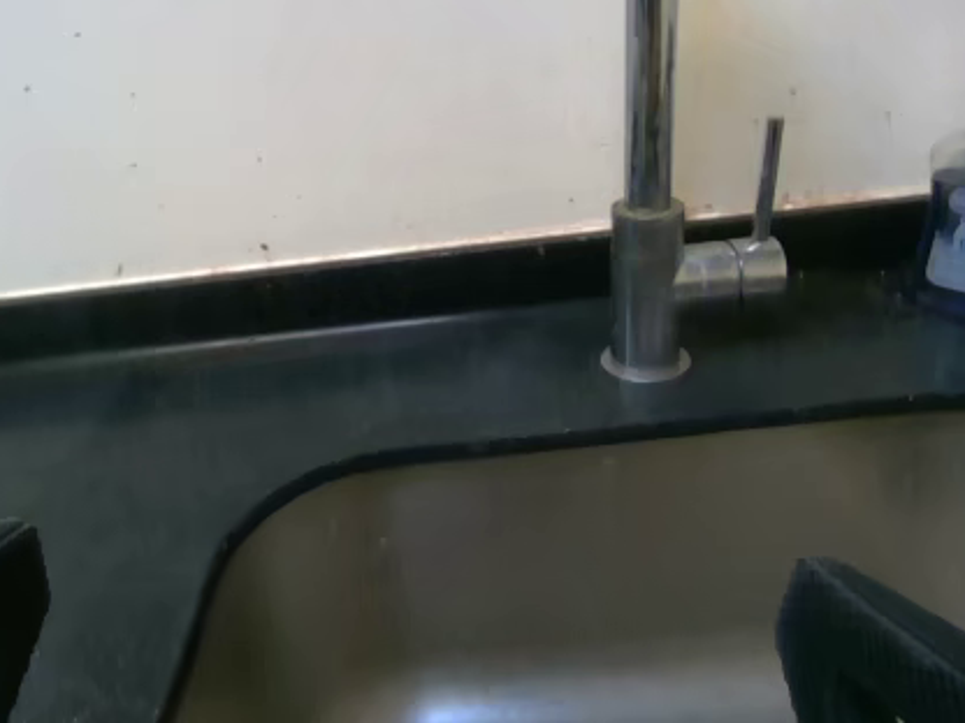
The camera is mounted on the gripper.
Input: Estimate the camera's range to the faucet @ (652, 121).
Output: 35.5 cm
Input: State the lateral offset of the faucet @ (652, 121) with respect to the gripper tips.
Output: 10.7 cm right
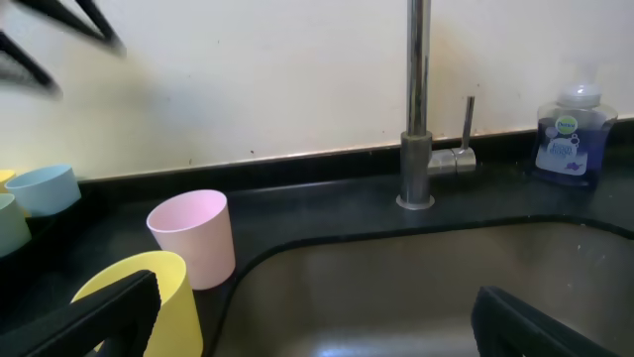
Input: Estimate the camera's range to the soap bottle @ (569, 134).
Output: 38.8 cm
Input: State the lateral offset of the pink cup @ (193, 238) with respect to the gripper tips.
Output: 11.3 cm left
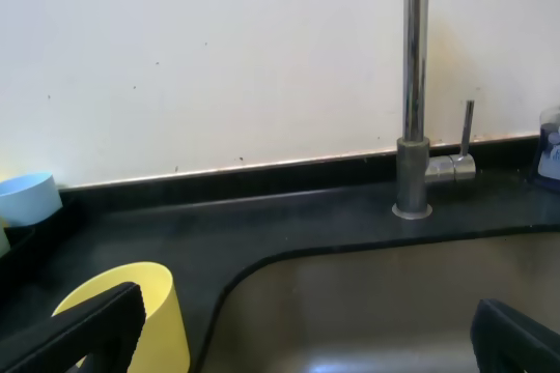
Input: Estimate the camera's range to the yellow cup @ (164, 334).
Output: 22.1 cm
Input: State the lateral offset of the yellow cup @ (164, 334) with respect to the gripper tips.
Output: 9.5 cm left
